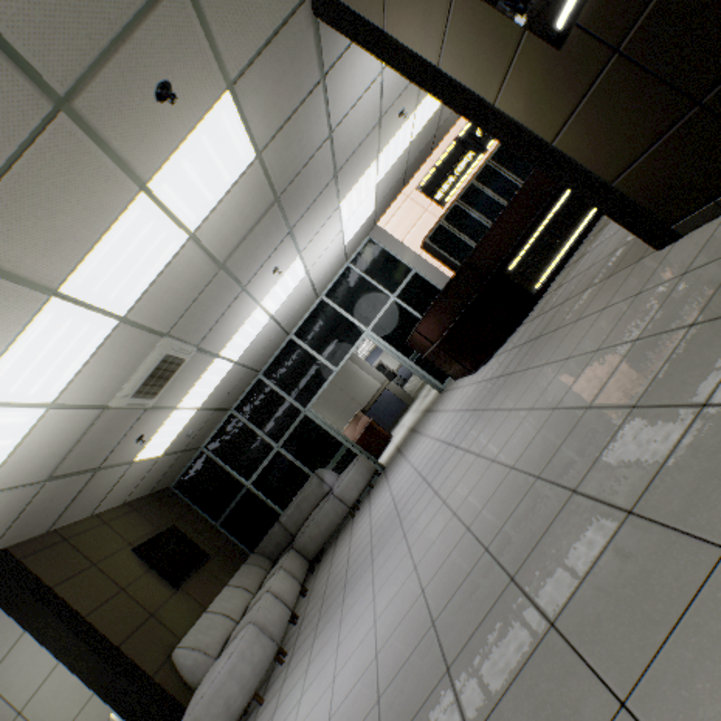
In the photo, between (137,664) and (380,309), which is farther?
(380,309)

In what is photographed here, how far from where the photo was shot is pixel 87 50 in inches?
99.5

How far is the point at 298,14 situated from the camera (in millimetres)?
3806

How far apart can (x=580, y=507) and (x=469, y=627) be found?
79cm

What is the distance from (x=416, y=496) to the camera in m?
5.51

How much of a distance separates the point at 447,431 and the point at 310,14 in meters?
4.81

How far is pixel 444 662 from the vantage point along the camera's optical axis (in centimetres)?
237

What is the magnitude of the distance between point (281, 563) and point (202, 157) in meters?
6.65

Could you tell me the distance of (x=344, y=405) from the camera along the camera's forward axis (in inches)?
645

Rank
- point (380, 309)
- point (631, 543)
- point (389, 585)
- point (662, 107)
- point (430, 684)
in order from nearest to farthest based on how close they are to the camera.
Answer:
point (631, 543)
point (430, 684)
point (662, 107)
point (389, 585)
point (380, 309)

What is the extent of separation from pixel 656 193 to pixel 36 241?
13.2ft

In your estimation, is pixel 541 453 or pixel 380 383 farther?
pixel 380 383

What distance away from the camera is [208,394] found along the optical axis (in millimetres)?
8366

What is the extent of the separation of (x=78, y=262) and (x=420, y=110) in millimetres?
6494

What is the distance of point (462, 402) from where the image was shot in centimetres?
708

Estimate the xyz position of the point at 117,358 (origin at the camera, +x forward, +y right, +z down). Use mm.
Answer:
(4910, -2436, -19)

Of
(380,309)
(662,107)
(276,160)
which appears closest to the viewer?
(662,107)

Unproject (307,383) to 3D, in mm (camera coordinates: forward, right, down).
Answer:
(10478, -1127, 482)

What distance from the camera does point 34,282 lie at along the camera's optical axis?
3.31 metres

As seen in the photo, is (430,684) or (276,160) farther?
(276,160)

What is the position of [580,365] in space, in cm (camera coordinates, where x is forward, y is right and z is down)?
(355, 156, 3)

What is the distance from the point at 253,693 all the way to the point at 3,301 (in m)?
4.63

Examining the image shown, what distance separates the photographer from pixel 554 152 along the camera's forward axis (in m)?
3.54
